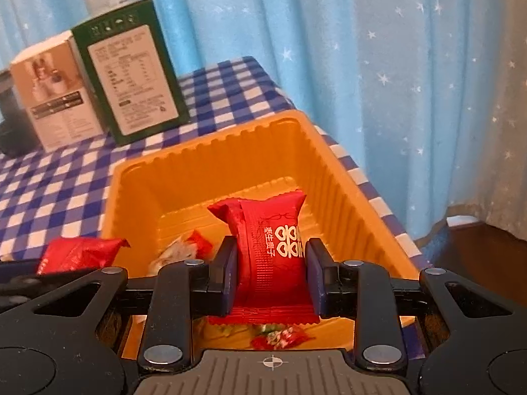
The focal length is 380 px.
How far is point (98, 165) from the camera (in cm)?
51.1
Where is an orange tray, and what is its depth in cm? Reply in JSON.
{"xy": [160, 193], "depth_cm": 38.9}
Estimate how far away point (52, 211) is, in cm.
43.9
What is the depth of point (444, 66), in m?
0.816
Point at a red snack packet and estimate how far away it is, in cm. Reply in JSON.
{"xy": [271, 265], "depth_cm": 12.9}
